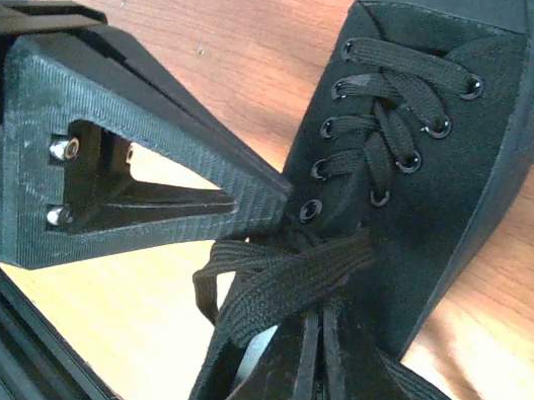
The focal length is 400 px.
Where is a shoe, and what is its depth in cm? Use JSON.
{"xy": [417, 144], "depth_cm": 13.9}
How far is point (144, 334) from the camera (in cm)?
22.8
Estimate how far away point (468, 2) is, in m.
0.135
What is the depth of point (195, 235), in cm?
12.0
